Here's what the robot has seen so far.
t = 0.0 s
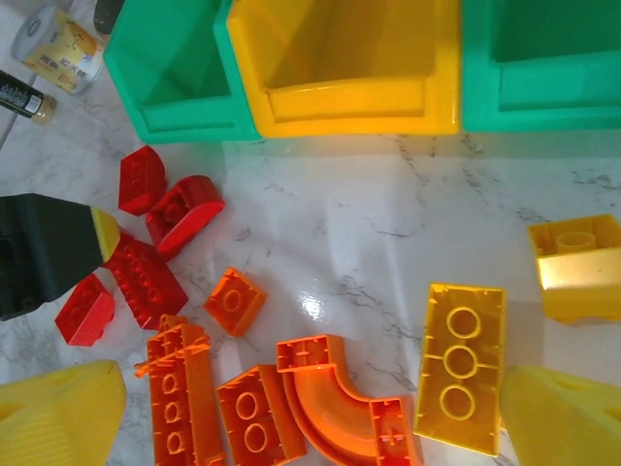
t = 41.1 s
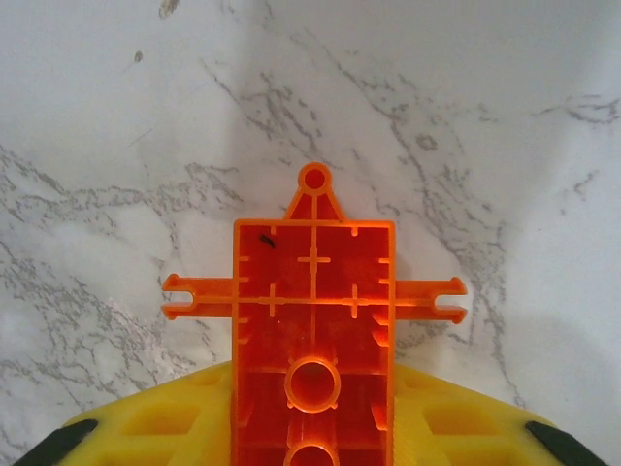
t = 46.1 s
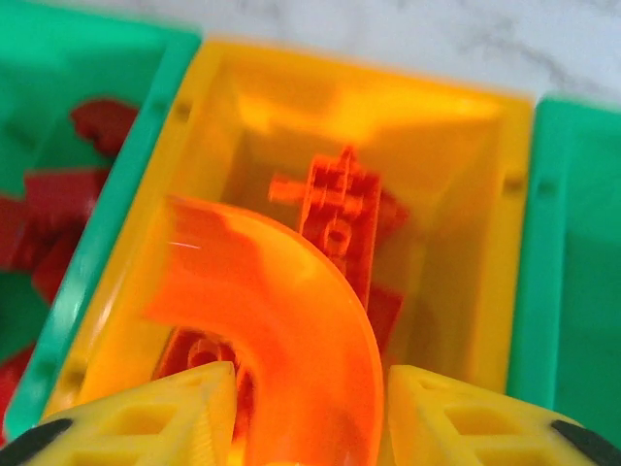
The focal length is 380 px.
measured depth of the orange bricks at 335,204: 15.5 centimetres.
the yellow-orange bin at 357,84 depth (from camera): 13.3 centimetres.
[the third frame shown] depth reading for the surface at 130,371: 12.8 centimetres.
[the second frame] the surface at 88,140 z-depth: 10.2 centimetres.
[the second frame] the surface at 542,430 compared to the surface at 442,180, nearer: The surface at 542,430.
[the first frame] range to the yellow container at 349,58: 25.7 centimetres.
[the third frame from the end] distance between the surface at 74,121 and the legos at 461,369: 47.0 centimetres.
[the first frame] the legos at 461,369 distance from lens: 15.6 centimetres.
